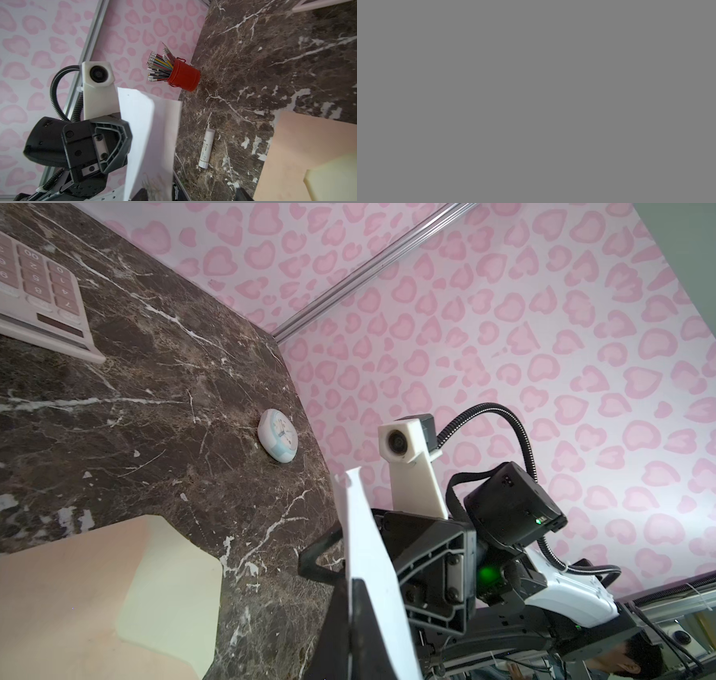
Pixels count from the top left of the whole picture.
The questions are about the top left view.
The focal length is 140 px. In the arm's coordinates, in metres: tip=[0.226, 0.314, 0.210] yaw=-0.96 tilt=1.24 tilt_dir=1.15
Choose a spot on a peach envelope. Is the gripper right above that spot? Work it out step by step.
Peach envelope: pixel (303, 148)
Spot straight below the gripper: (307, 181)
Gap right in the picture ≈ 0.008 m, ignoring height (the point only appears left of the landing spot because of the viewpoint)
Gap up in the picture ≈ 0.042 m
Picture right, in the arm's axes = (cos(yaw), sin(yaw)) = (cos(-0.96), sin(-0.96)) = (0.574, -0.819)
Picture up, in the arm's axes = (-sin(yaw), cos(yaw)) = (0.819, 0.574)
Move = gap right × picture right + gap up × picture up = 0.008 × (0.574, -0.819) + 0.042 × (0.819, 0.574) = (0.039, 0.018) m
Target = tip + move = (0.226, 0.314) + (0.039, 0.018) = (0.265, 0.332) m
Distance to move = √(0.039² + 0.018²) = 0.043 m
Lined up (within 0.02 m)? 0.043 ≥ 0.02, so no
